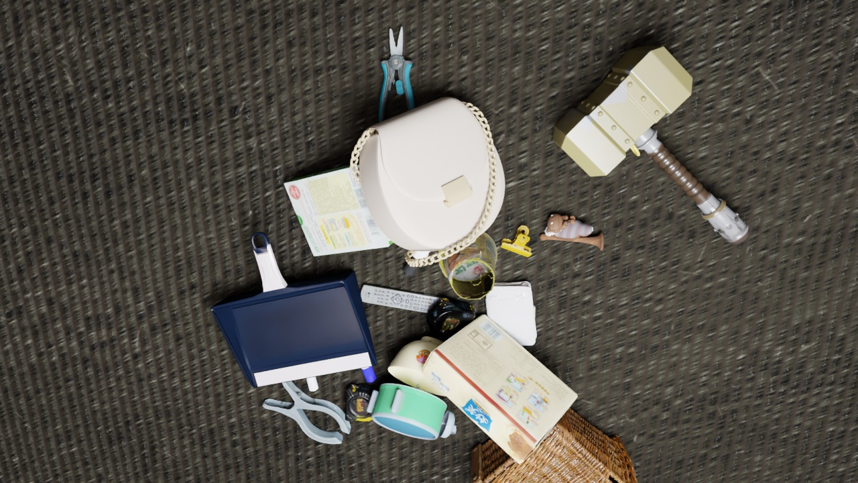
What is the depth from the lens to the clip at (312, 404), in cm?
113.2
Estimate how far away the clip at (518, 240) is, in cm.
101.6
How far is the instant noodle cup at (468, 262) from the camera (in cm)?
98.4
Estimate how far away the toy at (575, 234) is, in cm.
99.5
